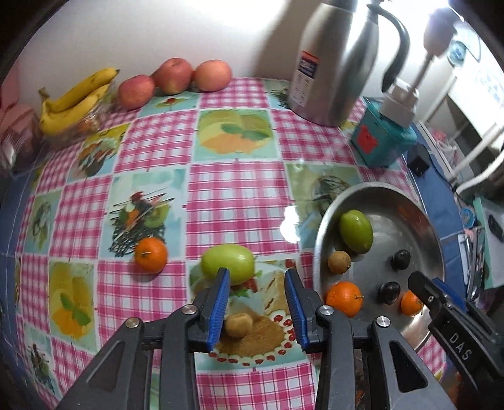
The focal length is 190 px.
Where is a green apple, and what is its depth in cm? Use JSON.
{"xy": [228, 262], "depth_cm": 16.2}
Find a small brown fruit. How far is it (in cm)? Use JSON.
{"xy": [238, 325], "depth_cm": 15.7}
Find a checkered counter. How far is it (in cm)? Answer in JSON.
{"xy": [233, 189], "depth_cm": 22.9}
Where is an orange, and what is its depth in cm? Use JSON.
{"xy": [151, 255], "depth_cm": 16.4}
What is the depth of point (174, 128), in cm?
25.7
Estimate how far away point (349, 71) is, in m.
0.20
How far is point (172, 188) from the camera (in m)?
0.22
